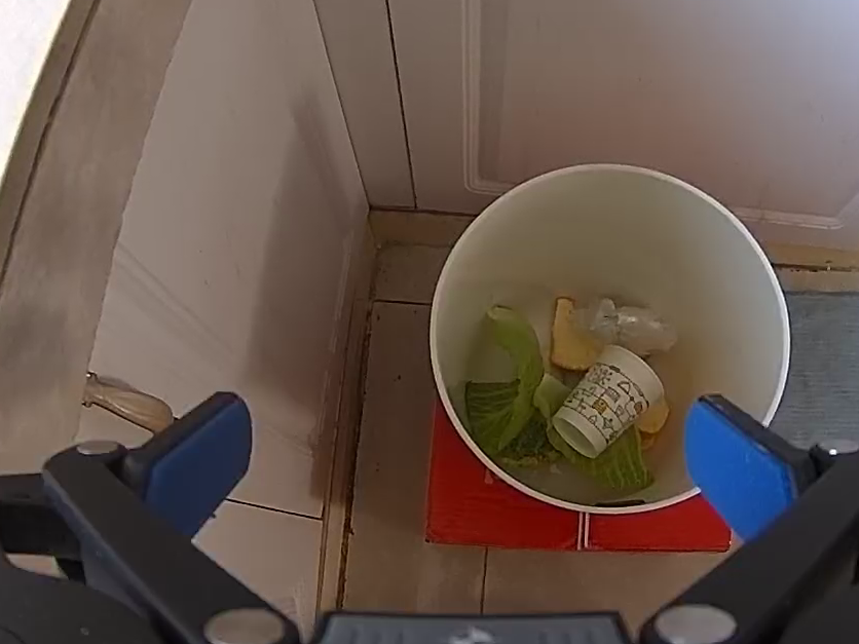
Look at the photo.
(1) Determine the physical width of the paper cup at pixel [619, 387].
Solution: 5.9 centimetres
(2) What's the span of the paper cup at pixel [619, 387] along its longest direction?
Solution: 9.7 centimetres
